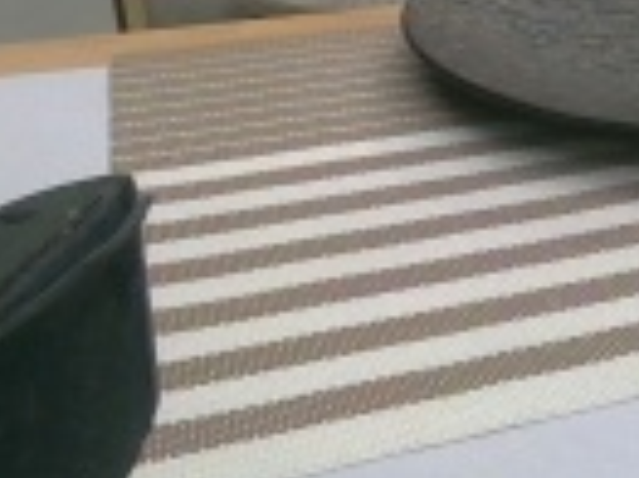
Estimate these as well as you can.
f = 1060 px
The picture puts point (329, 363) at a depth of 0.26 meters.
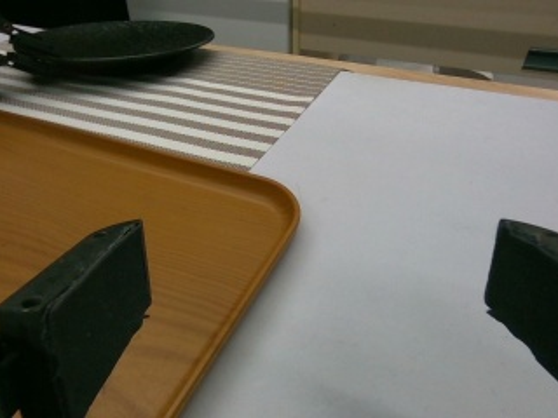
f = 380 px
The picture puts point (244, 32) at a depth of 1.48 meters.
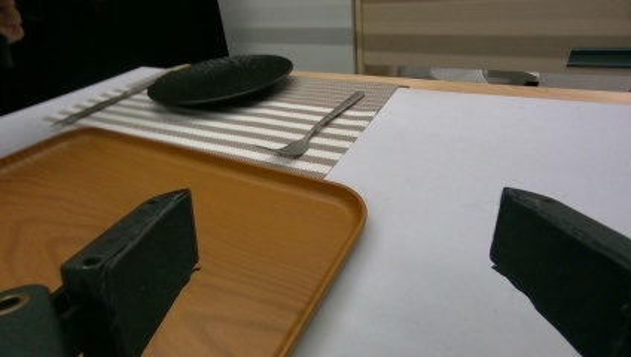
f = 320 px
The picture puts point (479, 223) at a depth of 0.21 meters.
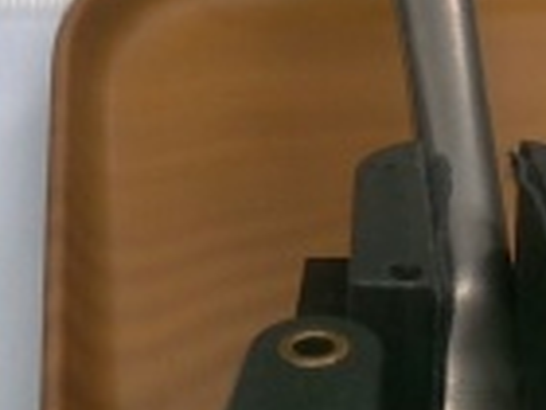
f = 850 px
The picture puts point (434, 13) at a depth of 0.11 meters.
